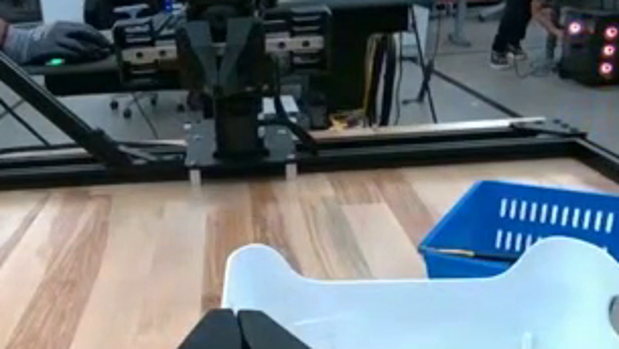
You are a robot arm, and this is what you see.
(1) Report the depth value at the point at column 417, row 171. I need it in m. Return JSON.
Solution: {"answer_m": 0.769}
(2) Report the depth value at the point at column 335, row 246. I need it in m. Return JSON.
Solution: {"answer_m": 0.574}
(3) Report the depth value at the point at column 583, row 347. I need it in m. Return JSON.
Solution: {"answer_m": 0.379}
(4) Report the depth value at the point at column 538, row 210. I need it in m. Return JSON.
Solution: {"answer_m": 0.542}
(5) Report the depth value at the point at column 201, row 63. I need it in m. Return JSON.
Solution: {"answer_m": 0.527}
(6) Report the depth value at the point at column 197, row 234. I need it in m. Return JSON.
Solution: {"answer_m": 0.602}
